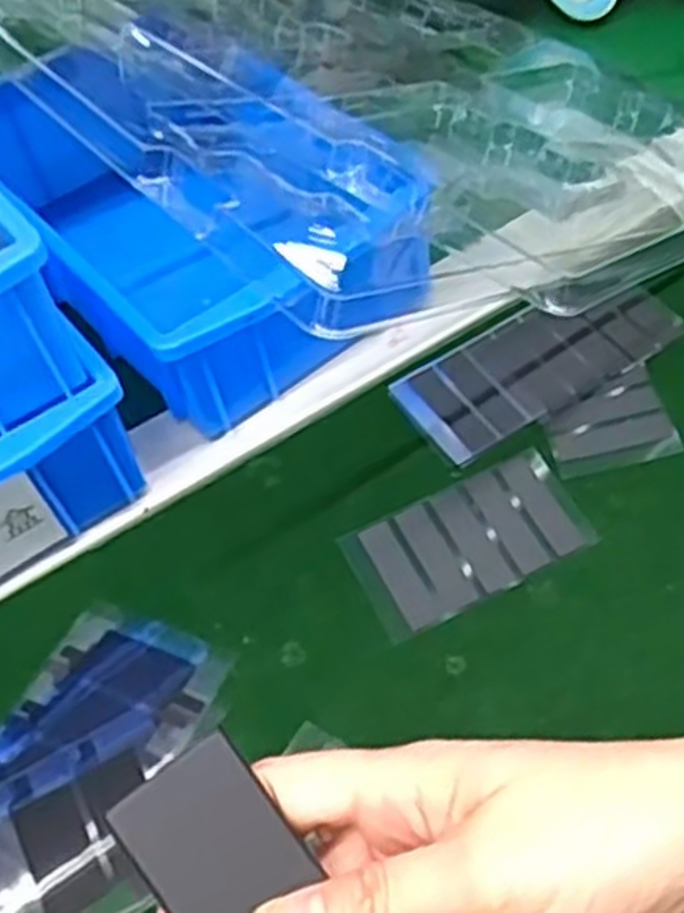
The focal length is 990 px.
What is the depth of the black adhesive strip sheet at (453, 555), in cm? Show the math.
Edge pixels: (368, 595), (566, 496)
Real size ≈ 8.2 cm
Size in pixels = √((566 − 368)² + (595 − 496)²) = 221 px
Depth = focal length × real size ÷ size in pixels = 990 × 8.2 ÷ 221 = 36.7 cm
